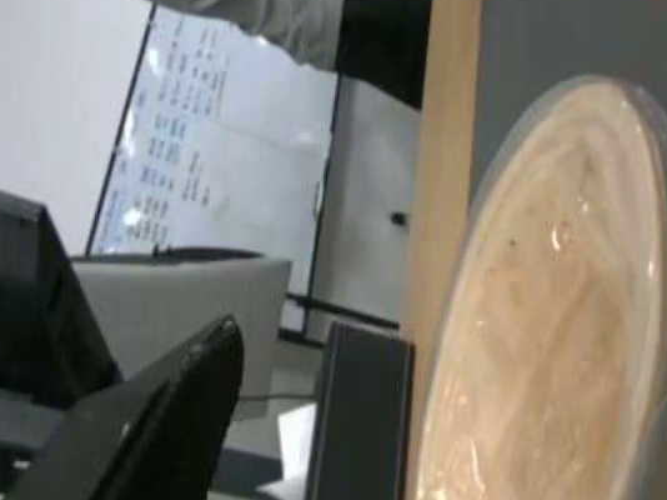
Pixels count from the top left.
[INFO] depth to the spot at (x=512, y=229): 227 millimeters.
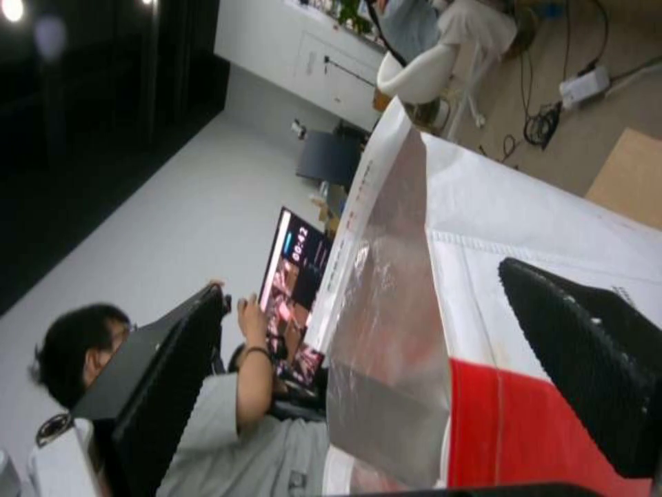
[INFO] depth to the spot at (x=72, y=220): 3398 millimeters.
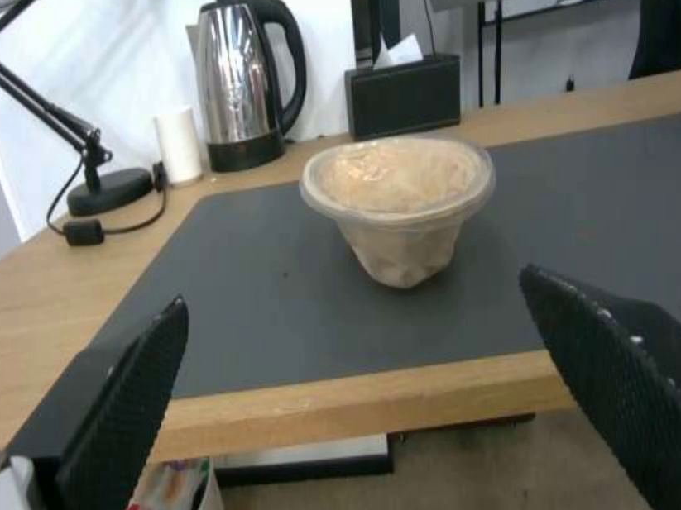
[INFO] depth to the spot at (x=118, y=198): 670 millimeters.
